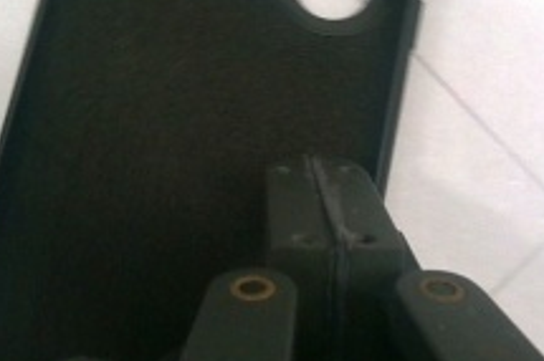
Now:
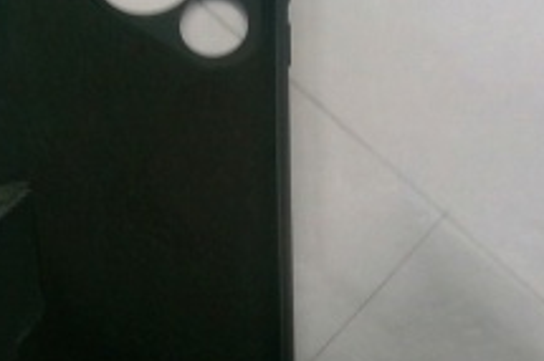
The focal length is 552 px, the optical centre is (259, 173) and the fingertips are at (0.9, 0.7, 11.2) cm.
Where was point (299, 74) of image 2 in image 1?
[423, 50]
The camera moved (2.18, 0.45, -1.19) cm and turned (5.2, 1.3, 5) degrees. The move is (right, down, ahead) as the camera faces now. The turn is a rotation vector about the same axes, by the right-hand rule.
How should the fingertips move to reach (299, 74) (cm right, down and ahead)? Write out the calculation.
Match in image 1: (423, 50)
Lens distortion: small
With the camera's turn undone = (423, 50) rotated by (-5.2, -1.3, -5) degrees = (398, 89)
Shift in x = 398 - 299 = 99 px
Pixels from centre = 398 - 259 = 139 px
Depth = (focal length * move right - pixels from centre * move ahead) / shift = (552 * 2.18 - 139 * (-1.19)) / 99 = (1203.36 - (-165.41)) / 99 = 1368.77 / 99 = 13.8 cm
Right of the camera = (x - centre x) * depth / focal length = (299 - 259) * 13.8 / 552 = 1.0 cm
Down from the camera = (y - centre y) * depth / focal length = (74 - 173) * 13.8 / 552 = -2.5 cm
Offset = (right, down, depth) - fingertips = (1.0, -2.5, 13.8) - (0.9, 0.7, 11.2) = (0.1, -3.2, 2.6) cm
Between the fingers? no
